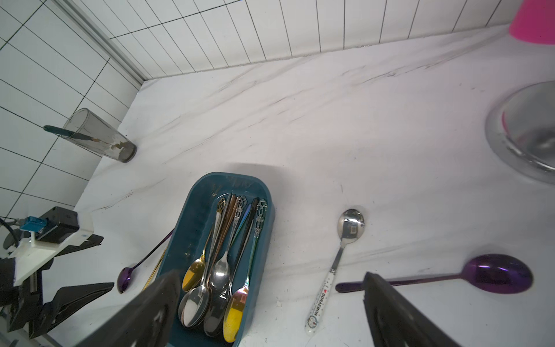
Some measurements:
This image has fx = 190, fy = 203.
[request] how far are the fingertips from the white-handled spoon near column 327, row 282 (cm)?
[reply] My estimate: 22.5cm.
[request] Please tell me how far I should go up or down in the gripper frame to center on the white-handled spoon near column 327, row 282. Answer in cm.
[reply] Move 16.8cm down.
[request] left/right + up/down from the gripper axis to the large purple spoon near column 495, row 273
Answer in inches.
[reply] It's 10.0in right and 4.1in down.
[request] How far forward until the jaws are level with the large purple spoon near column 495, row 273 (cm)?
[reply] Still 8.9cm.
